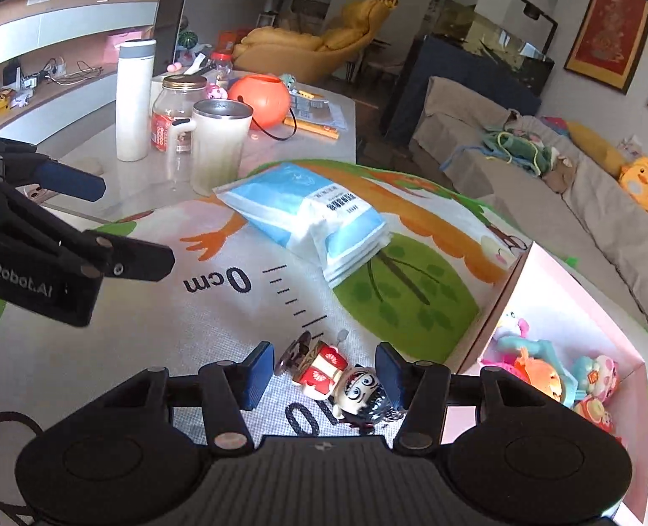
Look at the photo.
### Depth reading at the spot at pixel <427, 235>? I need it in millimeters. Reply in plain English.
It's roughly 326 mm from the lens.

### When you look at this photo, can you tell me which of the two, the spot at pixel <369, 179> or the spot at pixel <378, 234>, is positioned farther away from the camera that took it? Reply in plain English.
My answer is the spot at pixel <369, 179>.

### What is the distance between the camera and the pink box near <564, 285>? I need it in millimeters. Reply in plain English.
Depth: 238 mm.

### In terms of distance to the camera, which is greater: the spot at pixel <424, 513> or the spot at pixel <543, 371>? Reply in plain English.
The spot at pixel <543, 371> is the more distant one.

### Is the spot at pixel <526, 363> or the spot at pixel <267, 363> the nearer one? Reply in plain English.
I'd say the spot at pixel <267, 363>.

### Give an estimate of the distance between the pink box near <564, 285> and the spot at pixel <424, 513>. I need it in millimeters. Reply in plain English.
approx 297 mm

